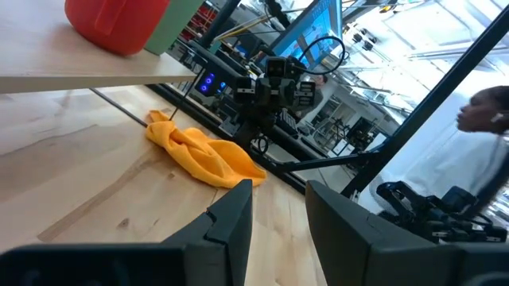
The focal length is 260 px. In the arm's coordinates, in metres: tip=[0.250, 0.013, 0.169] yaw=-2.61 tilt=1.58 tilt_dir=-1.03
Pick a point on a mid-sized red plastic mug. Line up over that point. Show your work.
Mid-sized red plastic mug: at (115, 23)
Going straight down, the gripper lands: below the picture
Gap right in the picture ≈ -0.183 m
Gap up in the picture ≈ 0.200 m
Picture right, in the arm's axes = (cos(yaw), sin(yaw)) = (cos(-2.61), sin(-2.61)) = (-0.862, -0.507)
Picture up, in the arm's axes = (-sin(yaw), cos(yaw)) = (0.507, -0.862)
Move = gap right * picture right + gap up * picture up = -0.183 * (-0.862, -0.507) + 0.200 * (0.507, -0.862) = (0.259, -0.080) m
Goal = tip + move = (0.250, 0.013) + (0.259, -0.080) = (0.509, -0.067) m
Distance to move = sqrt(0.259^2 + (-0.080)^2) = 0.271 m
Lined up to begin with (within 0.02 m)? 0.271 >= 0.02, so no
